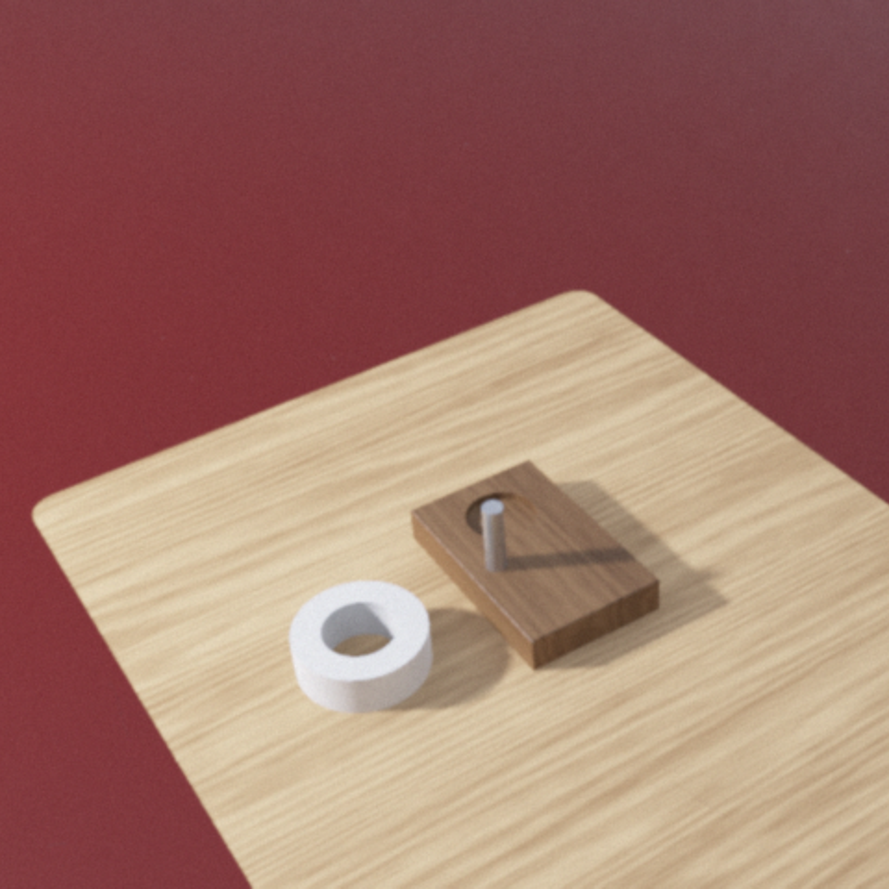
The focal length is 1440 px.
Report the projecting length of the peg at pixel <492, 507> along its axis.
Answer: 3cm
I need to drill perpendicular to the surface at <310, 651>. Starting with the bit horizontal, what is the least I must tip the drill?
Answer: 90 deg
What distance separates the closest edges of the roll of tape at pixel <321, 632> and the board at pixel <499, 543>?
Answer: 3cm
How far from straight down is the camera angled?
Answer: 53 deg
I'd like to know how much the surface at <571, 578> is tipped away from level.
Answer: 0 deg
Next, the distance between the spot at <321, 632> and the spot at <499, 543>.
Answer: 8cm
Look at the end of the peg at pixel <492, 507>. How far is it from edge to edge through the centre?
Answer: 1cm
